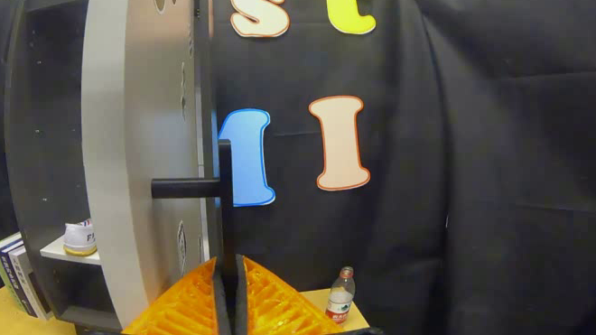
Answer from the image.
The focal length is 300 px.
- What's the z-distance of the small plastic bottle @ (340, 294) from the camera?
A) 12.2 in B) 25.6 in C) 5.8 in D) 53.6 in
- B
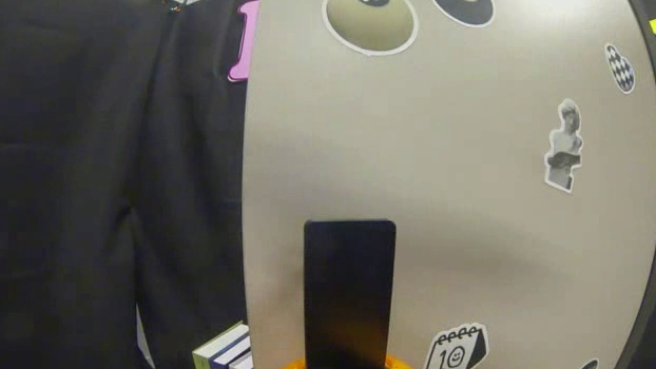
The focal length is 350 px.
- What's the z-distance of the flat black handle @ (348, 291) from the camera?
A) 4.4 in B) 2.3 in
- A
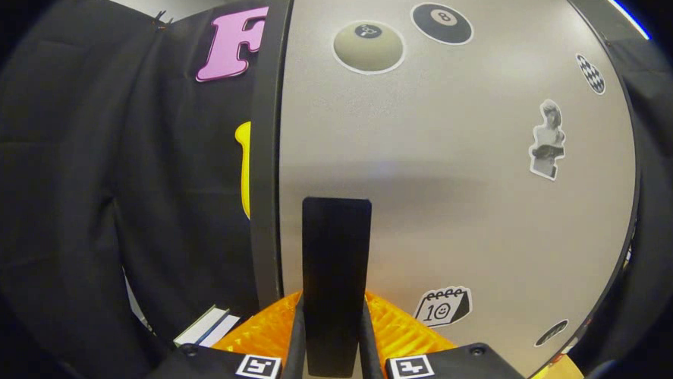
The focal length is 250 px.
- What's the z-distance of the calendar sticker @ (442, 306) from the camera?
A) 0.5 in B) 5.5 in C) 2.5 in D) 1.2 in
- B
